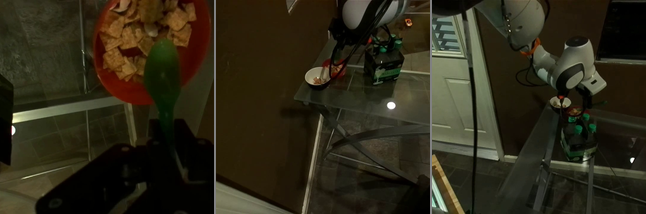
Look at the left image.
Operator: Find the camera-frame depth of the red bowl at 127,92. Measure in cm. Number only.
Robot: 24
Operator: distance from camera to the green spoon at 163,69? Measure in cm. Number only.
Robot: 16
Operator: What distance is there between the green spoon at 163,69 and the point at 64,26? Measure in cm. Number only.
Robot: 89
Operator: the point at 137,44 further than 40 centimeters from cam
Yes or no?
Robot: No
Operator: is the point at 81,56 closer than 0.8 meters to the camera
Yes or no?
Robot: No
